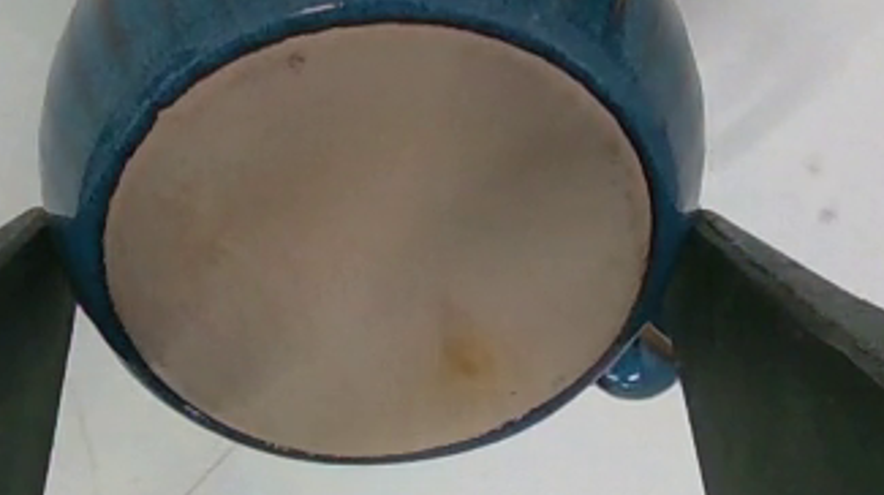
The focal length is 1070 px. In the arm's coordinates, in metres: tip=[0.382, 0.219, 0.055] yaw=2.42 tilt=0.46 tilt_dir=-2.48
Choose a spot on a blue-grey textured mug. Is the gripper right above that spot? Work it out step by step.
Blue-grey textured mug: pixel (374, 140)
Where the gripper would land: (373, 233)
Error right in the picture ≈ -0.001 m
Error up in the picture ≈ 0.024 m
Picture right, in the arm's axes = (cos(yaw), sin(yaw)) = (cos(2.42), sin(2.42)) = (-0.751, 0.661)
Picture up, in the arm's axes = (-sin(yaw), cos(yaw)) = (-0.661, -0.751)
Move = error right × picture right + error up × picture up = -0.001 × (-0.751, 0.661) + 0.024 × (-0.661, -0.751) = (-0.015, -0.019) m
Goal = tip + move = (0.382, 0.219) + (-0.015, -0.019) = (0.367, 0.200) m
Distance to move = √((-0.015)² + (-0.019)²) = 0.024 m
Lined up (within 0.02 m)? 0.024 ≥ 0.02, so no
